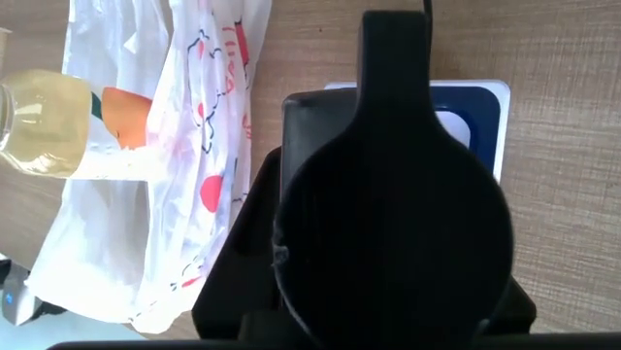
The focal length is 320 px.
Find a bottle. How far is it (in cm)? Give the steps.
Location: (72, 122)
Edge pixels: (74, 177), (76, 78)
Size in pixels = √((76 - 74)² + (177 - 78)²) = 99 px
True size ≈ 5.7 cm
Distance = focal length × true size / size in pixels = 320 × 5.7 / 99 = 18.4 cm
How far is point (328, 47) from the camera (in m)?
0.262
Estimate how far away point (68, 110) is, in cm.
17.1
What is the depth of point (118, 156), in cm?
19.7
